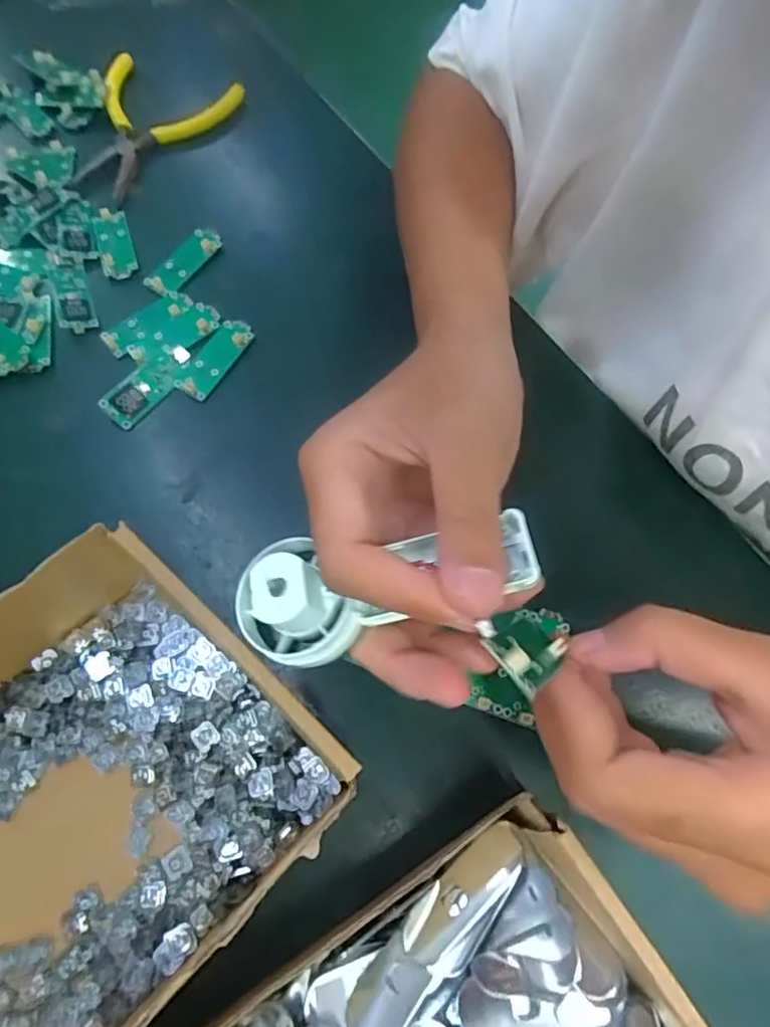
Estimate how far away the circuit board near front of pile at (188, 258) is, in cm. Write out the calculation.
Opposite edges: (153, 292), (216, 233)
True size ≈ 4.9 cm
Size in the image = √((216 − 153)² + (292 − 233)²) = 86 px
Focal length ≈ 610 px
Distance from the camera = focal length × true size / size in the image = 610 × 4.9 / 86 = 34.8 cm
